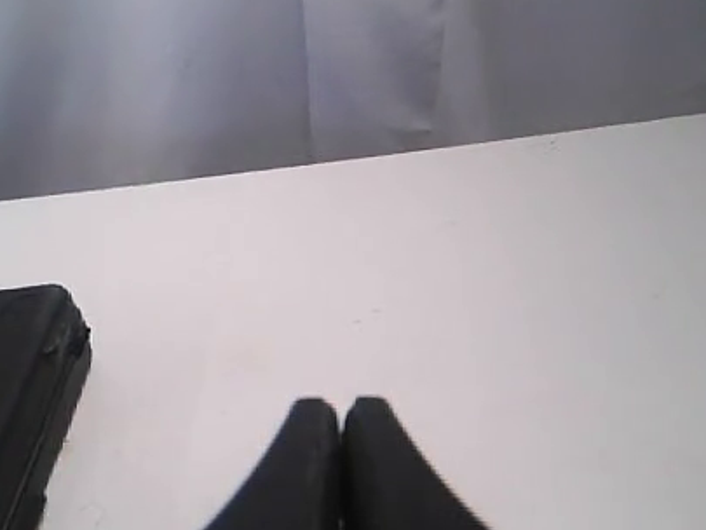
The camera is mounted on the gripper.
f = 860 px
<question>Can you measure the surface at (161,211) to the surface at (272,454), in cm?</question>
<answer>56.4 centimeters</answer>
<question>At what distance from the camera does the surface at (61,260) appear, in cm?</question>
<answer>60.0 centimeters</answer>
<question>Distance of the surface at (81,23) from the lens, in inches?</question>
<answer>27.1 inches</answer>
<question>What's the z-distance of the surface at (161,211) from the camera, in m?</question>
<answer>0.642 meters</answer>
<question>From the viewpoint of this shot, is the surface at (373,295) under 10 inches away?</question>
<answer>no</answer>
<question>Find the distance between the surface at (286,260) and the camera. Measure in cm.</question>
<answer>57.6 centimeters</answer>
